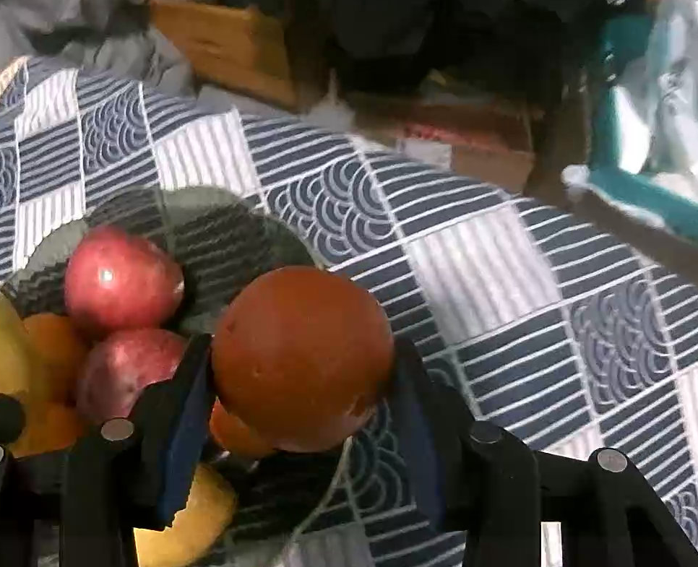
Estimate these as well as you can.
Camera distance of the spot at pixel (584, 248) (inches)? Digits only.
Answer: 9.9
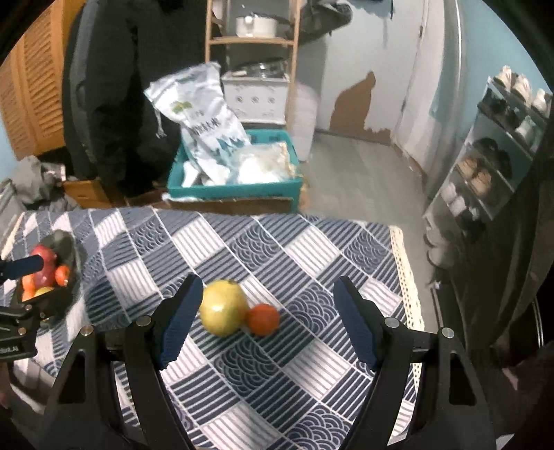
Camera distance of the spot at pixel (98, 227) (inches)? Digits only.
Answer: 14.3
